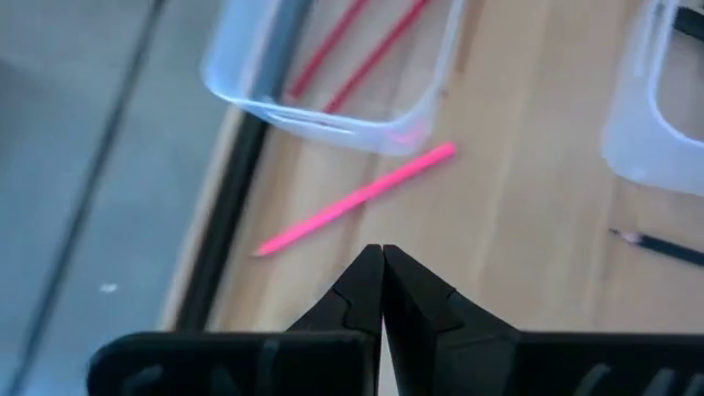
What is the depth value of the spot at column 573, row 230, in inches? 9.0 inches
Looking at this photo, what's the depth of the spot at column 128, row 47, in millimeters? 1393 millimeters
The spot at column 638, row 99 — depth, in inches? 8.9 inches
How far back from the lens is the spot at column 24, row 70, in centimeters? 155.9 centimeters
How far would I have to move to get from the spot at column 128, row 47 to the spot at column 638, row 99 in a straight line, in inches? 66.0 inches
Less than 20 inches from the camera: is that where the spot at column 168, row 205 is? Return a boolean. false
